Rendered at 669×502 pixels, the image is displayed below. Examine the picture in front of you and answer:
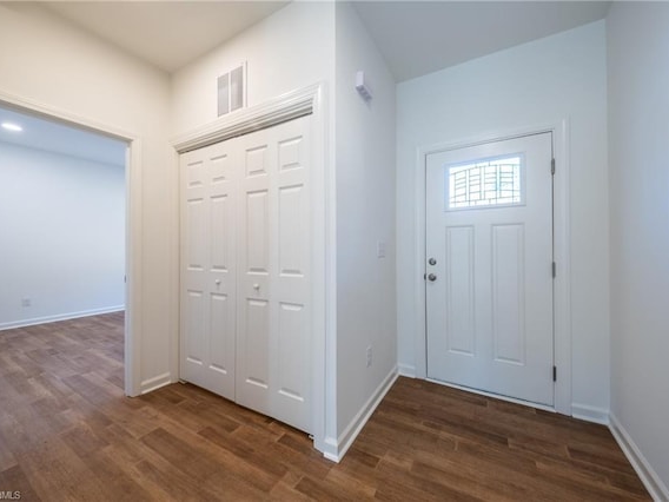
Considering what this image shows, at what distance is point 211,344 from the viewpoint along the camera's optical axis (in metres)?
2.15

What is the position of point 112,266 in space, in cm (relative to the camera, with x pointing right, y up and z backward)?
(-410, -29, -512)

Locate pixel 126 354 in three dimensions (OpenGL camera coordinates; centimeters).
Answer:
(-163, -81, -216)

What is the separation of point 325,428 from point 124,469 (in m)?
1.05

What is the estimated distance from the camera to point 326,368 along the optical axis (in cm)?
150

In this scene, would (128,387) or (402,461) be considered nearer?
(402,461)

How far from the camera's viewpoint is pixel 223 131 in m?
1.99

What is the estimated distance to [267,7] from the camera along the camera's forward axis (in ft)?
5.63

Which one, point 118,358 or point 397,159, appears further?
point 118,358

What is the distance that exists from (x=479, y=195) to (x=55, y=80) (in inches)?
122

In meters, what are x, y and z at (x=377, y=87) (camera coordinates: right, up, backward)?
(0.35, 1.28, -2.03)

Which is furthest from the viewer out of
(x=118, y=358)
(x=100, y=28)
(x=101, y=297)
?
(x=101, y=297)

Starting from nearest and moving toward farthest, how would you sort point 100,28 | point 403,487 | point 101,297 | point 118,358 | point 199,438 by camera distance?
1. point 403,487
2. point 199,438
3. point 100,28
4. point 118,358
5. point 101,297

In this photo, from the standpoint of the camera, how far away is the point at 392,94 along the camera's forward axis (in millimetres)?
2338

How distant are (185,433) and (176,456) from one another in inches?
7.9

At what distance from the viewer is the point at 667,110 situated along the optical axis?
1.11 meters

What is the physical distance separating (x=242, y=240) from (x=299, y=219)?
0.55 meters

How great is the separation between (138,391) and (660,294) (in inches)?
131

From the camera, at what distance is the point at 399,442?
155 cm

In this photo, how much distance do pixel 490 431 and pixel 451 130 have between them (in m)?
2.23

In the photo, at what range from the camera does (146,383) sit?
7.19 ft

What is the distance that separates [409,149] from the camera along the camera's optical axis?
2346 millimetres
